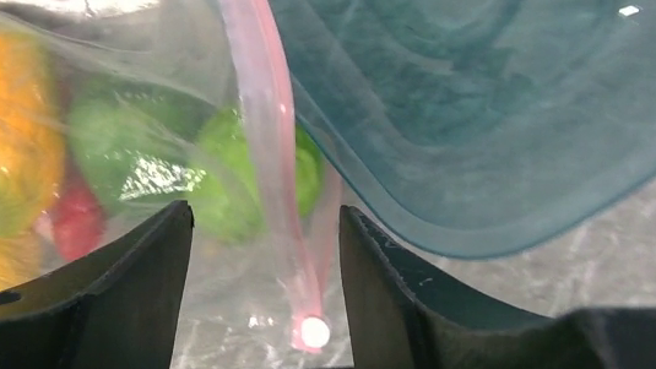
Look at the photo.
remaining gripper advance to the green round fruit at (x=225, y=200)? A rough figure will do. Roughly 5 cm.
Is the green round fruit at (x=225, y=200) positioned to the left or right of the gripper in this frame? My answer: left.
